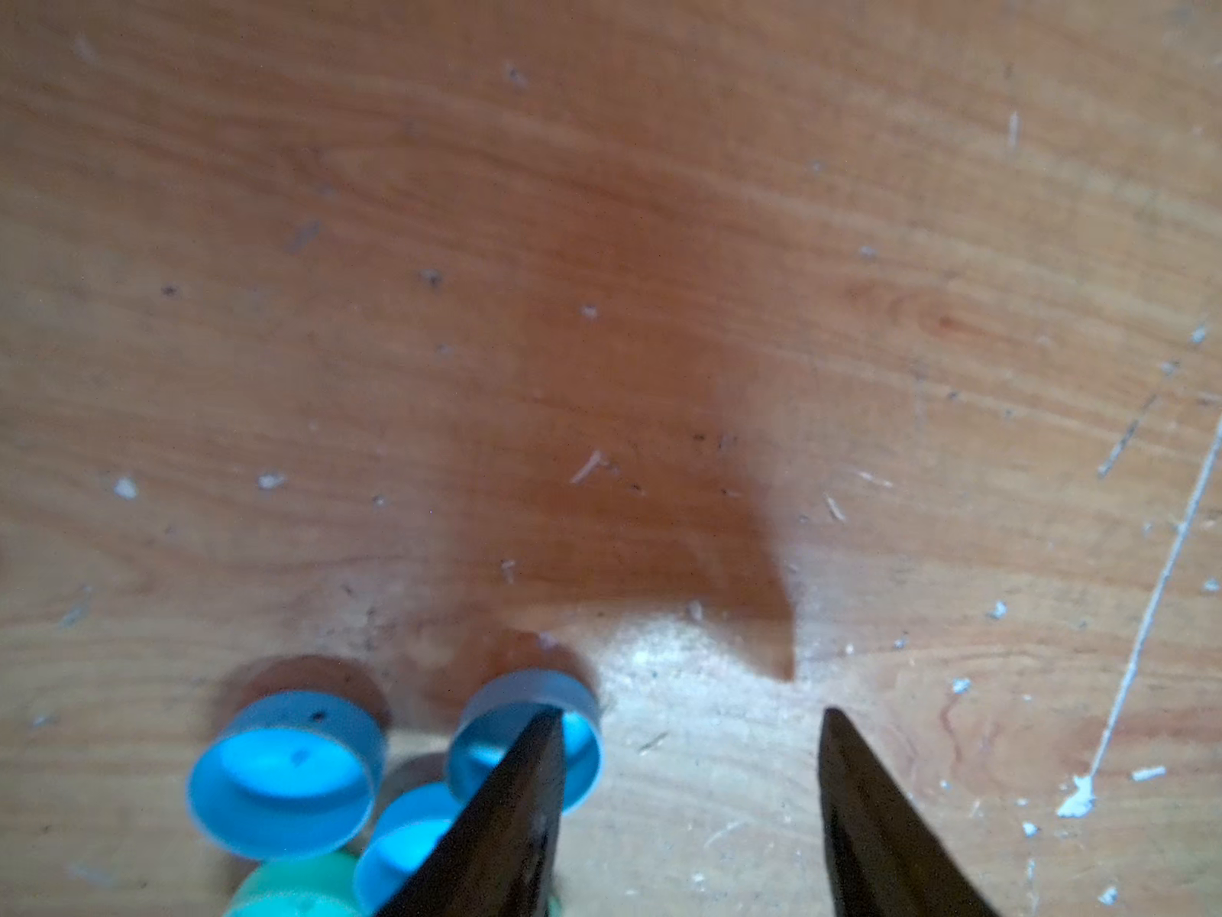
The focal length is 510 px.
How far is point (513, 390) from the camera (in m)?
0.077
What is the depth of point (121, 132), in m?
0.061
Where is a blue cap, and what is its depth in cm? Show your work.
Position in the image: (284, 781)
Opposite edges: (262, 859), (310, 691)
Span in pixels = sqrt((310 - 262)^2 + (859 - 691)^2) = 175 px
Actual span ≈ 2.8 cm
Depth = focal length * actual span / span in pixels = 510 * 2.8 / 175 = 8.2 cm
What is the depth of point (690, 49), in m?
0.069
